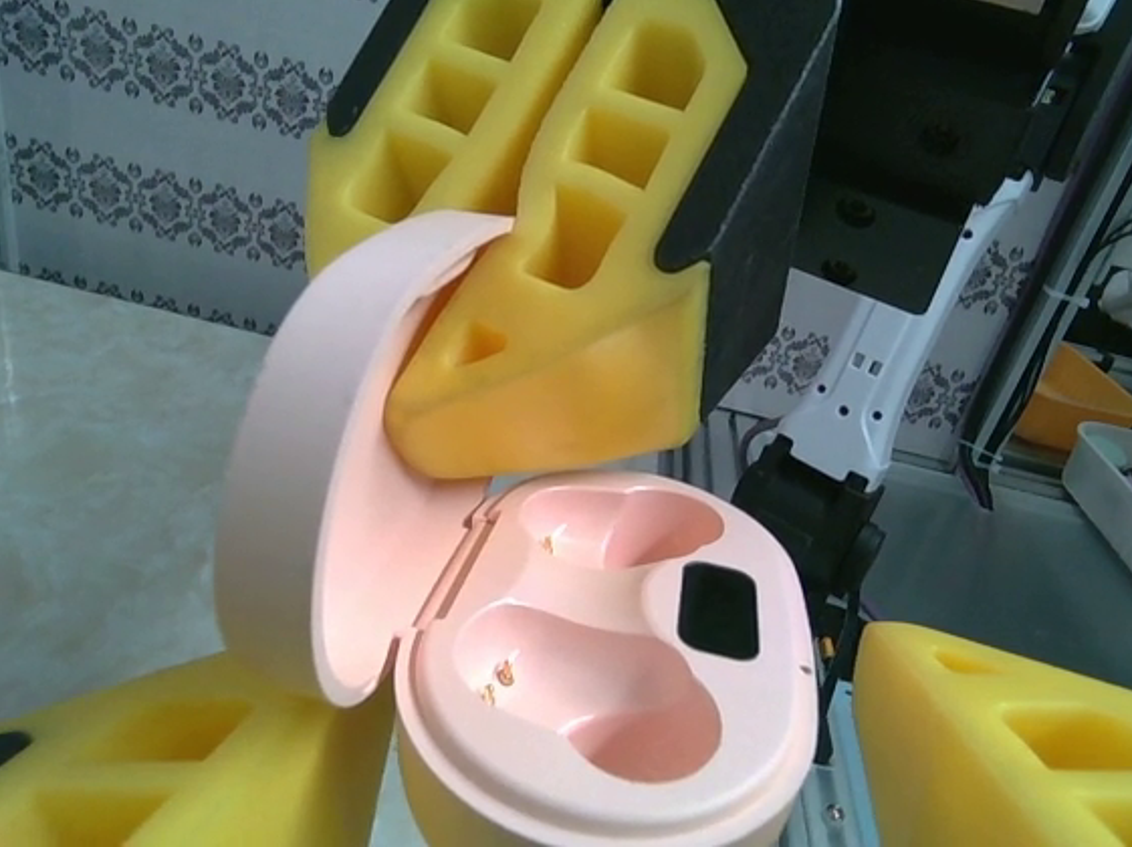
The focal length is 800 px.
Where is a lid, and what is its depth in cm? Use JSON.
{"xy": [291, 614], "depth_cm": 5.6}
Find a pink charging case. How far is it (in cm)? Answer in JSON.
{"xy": [590, 640], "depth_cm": 7.6}
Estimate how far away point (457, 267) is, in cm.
7.6
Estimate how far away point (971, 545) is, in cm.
70.7
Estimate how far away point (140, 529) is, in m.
0.498
